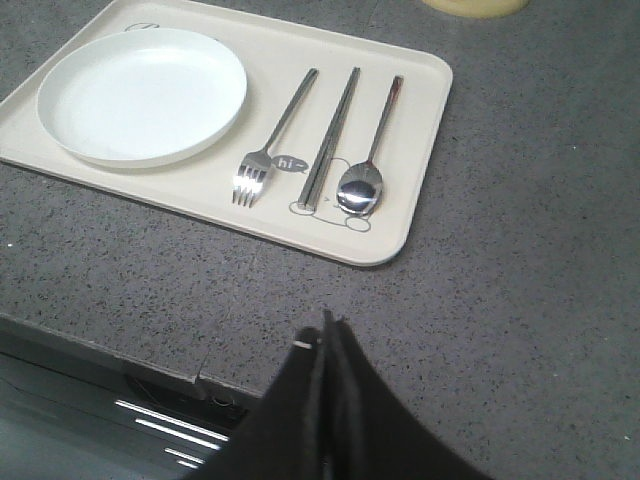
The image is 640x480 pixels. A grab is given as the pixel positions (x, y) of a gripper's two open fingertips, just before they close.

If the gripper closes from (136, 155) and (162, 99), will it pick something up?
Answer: No

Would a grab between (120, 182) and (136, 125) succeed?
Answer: Yes

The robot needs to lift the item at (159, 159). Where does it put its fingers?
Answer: [[165, 111], [237, 144]]

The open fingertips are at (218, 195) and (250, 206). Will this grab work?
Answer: No

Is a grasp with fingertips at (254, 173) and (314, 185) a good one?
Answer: No

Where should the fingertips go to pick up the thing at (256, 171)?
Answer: [[261, 134], [290, 143]]

